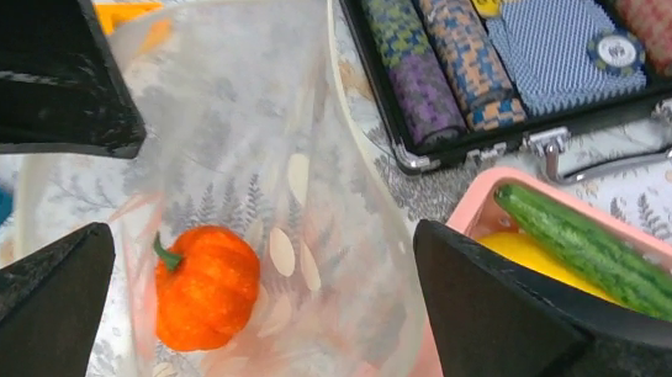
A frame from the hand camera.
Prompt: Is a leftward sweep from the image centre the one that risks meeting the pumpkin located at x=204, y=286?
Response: Yes.

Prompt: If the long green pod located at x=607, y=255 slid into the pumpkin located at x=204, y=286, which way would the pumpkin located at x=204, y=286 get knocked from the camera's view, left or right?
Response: Left.

